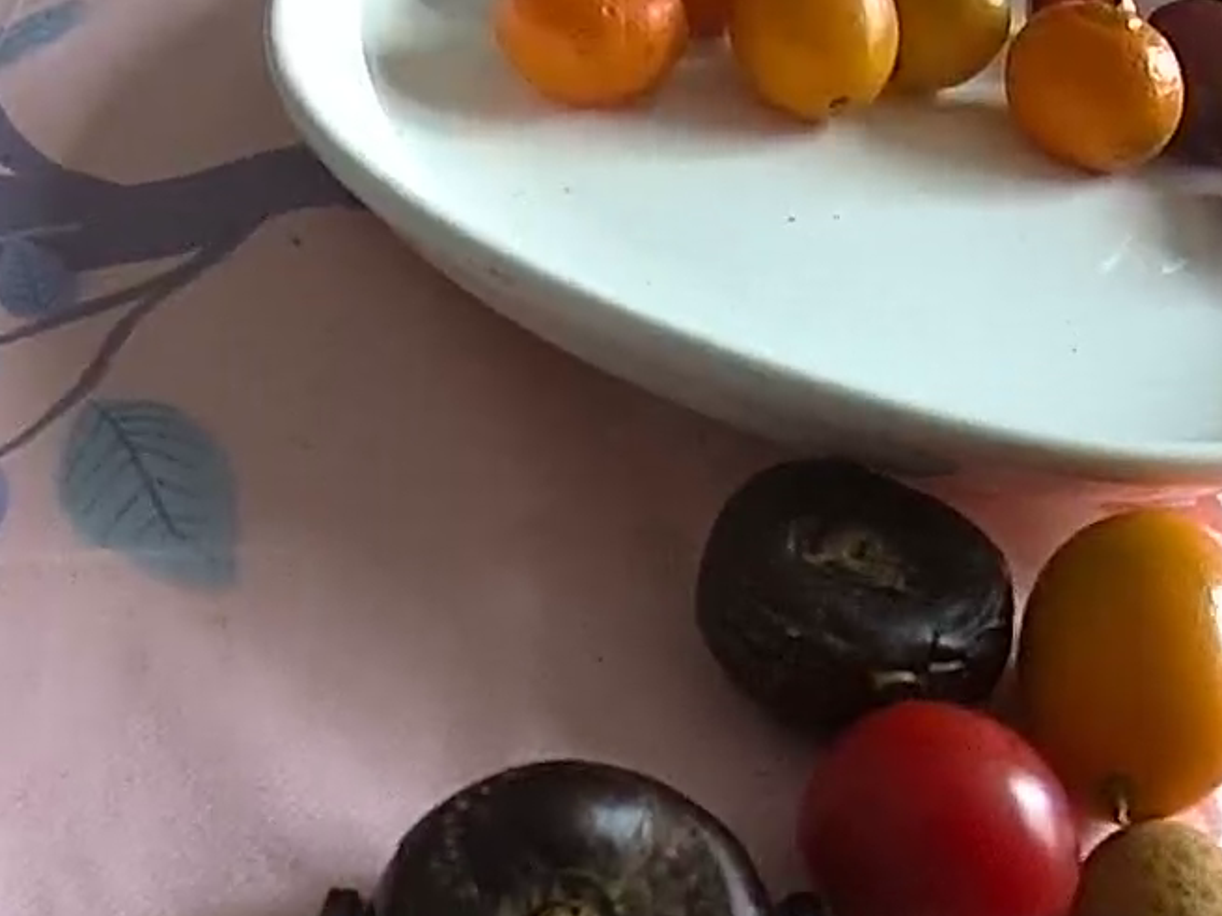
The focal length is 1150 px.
Q1. Suppose the image is mirrored so that its top and bottom trade places. Is the red tomato at (935,829) then on the right or left side?
A1. Right.

Q2. After a vertical flip (top swapped with bottom), which half of the image would the dark brown round fruit at (842,594) be in, left or right?
A2. Right.

Q3. In pixel coordinates with the origin at the top-left and y increasing downward, which has the smaller y value: the dark brown round fruit at (842,594) or the red tomato at (935,829)?
A3. The dark brown round fruit.

Q4. Should the camera pan left to bring the dark brown round fruit at (842,594) to the centre of the shot?
A4. No.

